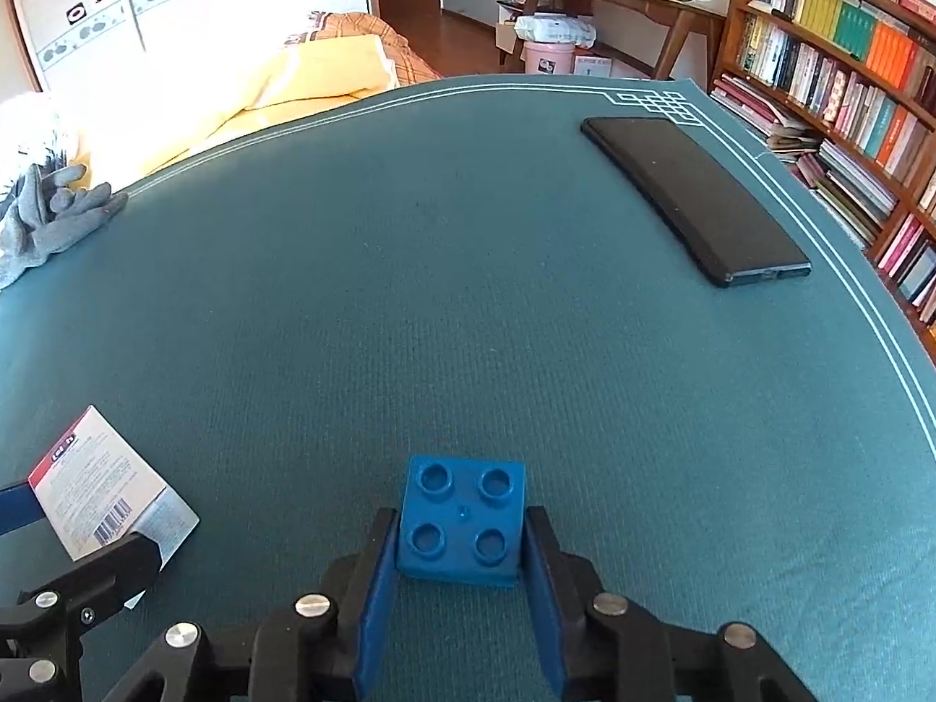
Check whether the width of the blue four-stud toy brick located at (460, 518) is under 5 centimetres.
Yes.
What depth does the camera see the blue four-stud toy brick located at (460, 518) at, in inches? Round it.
4 inches.
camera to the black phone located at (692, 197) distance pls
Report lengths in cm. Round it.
20 centimetres.
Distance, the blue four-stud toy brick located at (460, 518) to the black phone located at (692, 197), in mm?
213 millimetres.
